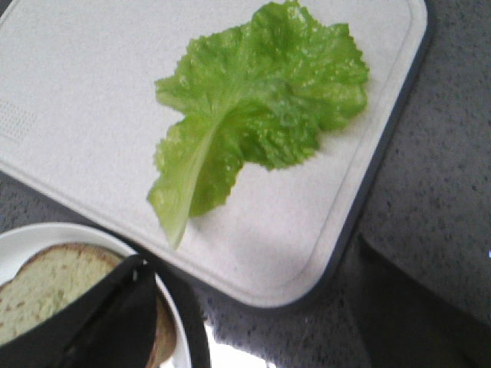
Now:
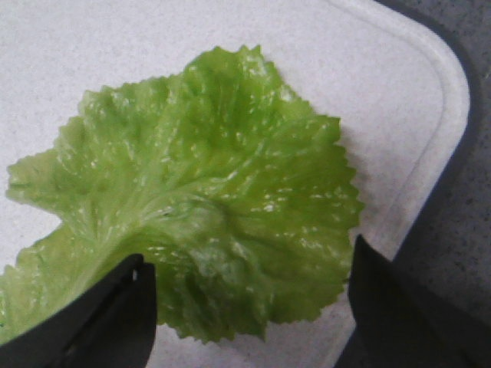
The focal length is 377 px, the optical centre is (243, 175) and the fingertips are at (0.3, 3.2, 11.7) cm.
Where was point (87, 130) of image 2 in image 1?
[194, 62]
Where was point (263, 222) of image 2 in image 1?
[310, 91]
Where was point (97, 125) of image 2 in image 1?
[199, 58]
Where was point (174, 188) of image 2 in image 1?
[253, 80]
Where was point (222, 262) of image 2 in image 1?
[288, 106]
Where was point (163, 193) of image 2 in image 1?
[247, 83]
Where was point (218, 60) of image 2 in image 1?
[272, 8]
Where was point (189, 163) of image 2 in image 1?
[260, 65]
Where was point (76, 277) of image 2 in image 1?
[203, 136]
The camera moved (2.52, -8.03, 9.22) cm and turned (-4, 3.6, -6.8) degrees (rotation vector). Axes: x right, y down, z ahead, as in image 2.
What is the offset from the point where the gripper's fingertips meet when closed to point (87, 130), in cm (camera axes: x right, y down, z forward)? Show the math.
Same point in image 1: (194, 62)
Lens distortion: small
Without the rotation = (194, 62) rotated by (4, -3.6, 6.8) degrees = (184, 25)
Parallax in y = 25 − 130 = -105 px
Pixels from centre = 25 − 175 = -150 px
Depth = (focal length × move down − pixels from centre × move ahead) ÷ parallax = (377 × (-8.03) − (-150) × 9.22) ÷ (-105) = (-3027.31 − (-1383)) ÷ (-105) = -1644.31 ÷ (-105) = 15.7 cm
Right of the camera = (x − centre x) × depth ÷ focal length = (87 − 243) × 15.7 ÷ 377 = -6.5 cm
Down from the camera = (y − centre y) × depth ÷ focal length = (130 − 175) × 15.7 ÷ 377 = -1.9 cm
From the fingertips = (right, down, depth) − fingertips = (-6.5, -1.9, 15.7) − (0.3, 3.2, 11.7) = (-6.8, -5.1, 4.0) cm
Would closing now pinch that exact spot? no
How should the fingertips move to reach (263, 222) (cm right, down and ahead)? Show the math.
Same point in image 1: (310, 91)
Lens distortion: small
Without the rotation = (310, 91) rotated by (4, -3.6, 6.8) degrees = (298, 71)
Parallax in y = 71 − 222 = -151 px
Pixels from centre = 71 − 175 = -104 px
Depth = (focal length × move down − pixels from centre × move ahead) ÷ parallax = (377 × (-8.03) − (-104) × 9.22) ÷ (-151) = (-3027.31 − (-958.88)) ÷ (-151) = -2068.43 ÷ (-151) = 13.7 cm
Right of the camera = (x − centre x) × depth ÷ focal length = (263 − 243) × 13.7 ÷ 377 = 0.7 cm
Down from the camera = (y − centre y) × depth ÷ focal length = (222 − 175) × 13.7 ÷ 377 = 1.7 cm
From the fingertips = (right, down, depth) − fingertips = (0.7, 1.7, 13.7) − (0.3, 3.2, 11.7) = (0.4, -1.5, 2.0) cm
Would closing now pinch that exact spot? no
